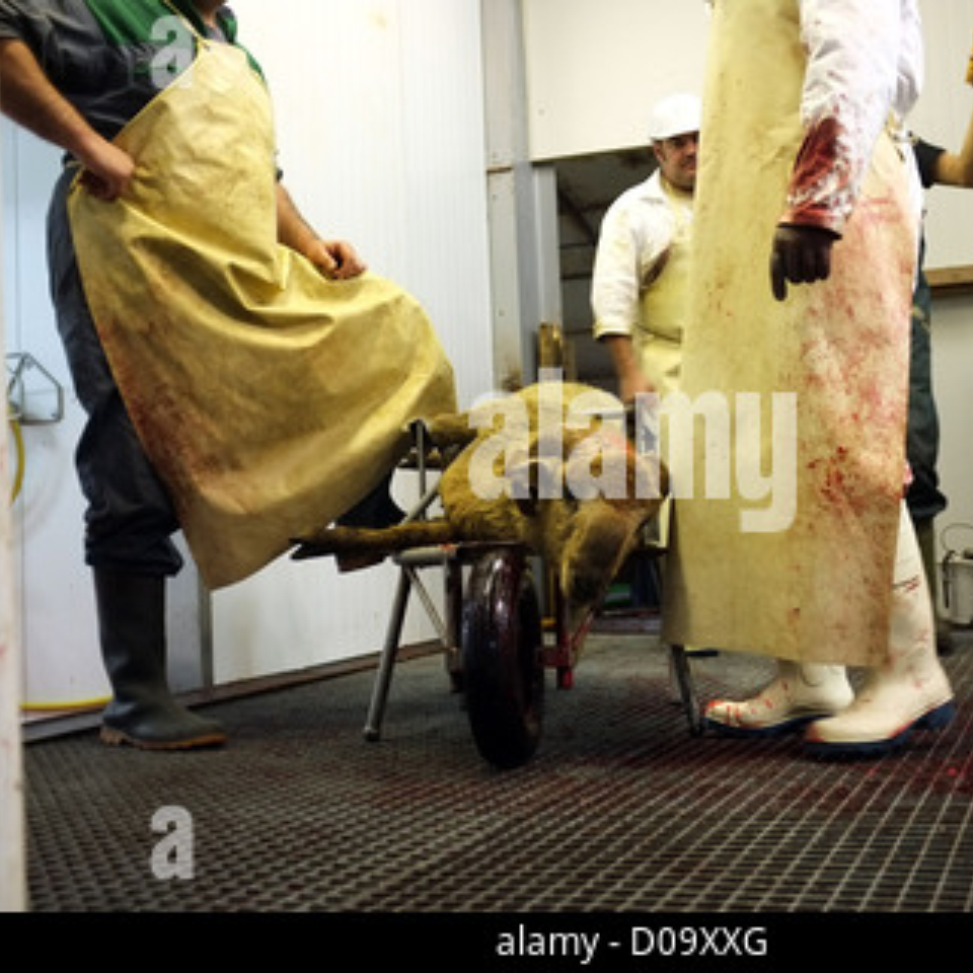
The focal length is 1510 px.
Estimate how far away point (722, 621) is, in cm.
258.3
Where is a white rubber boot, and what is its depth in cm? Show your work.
Location: (895, 676)
Endpoints: (868, 755), (907, 515)
Size in pixels = √((907 − 868)² + (755 − 515)²) = 243 px
Physical size ≈ 41.4 cm
Depth = focal length × physical size ÷ size in pixels = 1510 × 41.4 ÷ 243 = 257.3 cm
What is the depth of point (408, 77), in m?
4.83
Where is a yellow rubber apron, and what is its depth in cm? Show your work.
Location: (241, 329)
Endpoints: (162, 98), (314, 524)
Size in pixels = √((314 − 162)² + (524 − 98)²) = 452 px
Physical size ≈ 83.2 cm
Depth = focal length × physical size ÷ size in pixels = 1510 × 83.2 ÷ 452 = 277.9 cm
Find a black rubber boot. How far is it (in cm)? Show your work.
Location: (141, 667)
Endpoints: (117, 573), (165, 749)
Size in pixels = √((165 − 117)² + (749 − 573)²) = 182 px
Physical size ≈ 34.2 cm
Depth = focal length × physical size ÷ size in pixels = 1510 × 34.2 ÷ 182 = 283.7 cm
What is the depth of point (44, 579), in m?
3.52
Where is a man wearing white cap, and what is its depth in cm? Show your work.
Location: (649, 259)
Endpoints: (627, 399), (673, 95)
Size in pixels = √((673 − 627)² + (399 − 95)²) = 307 px
Physical size ≈ 75.7 cm
Depth = focal length × physical size ÷ size in pixels = 1510 × 75.7 ÷ 307 = 372.3 cm
